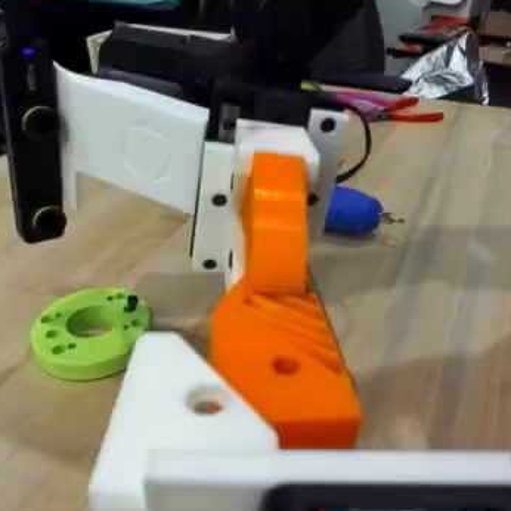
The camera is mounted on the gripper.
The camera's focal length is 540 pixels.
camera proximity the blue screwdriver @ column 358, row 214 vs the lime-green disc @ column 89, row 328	lime-green disc
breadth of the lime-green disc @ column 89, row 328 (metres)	0.08
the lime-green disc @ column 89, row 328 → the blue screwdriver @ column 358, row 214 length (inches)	10
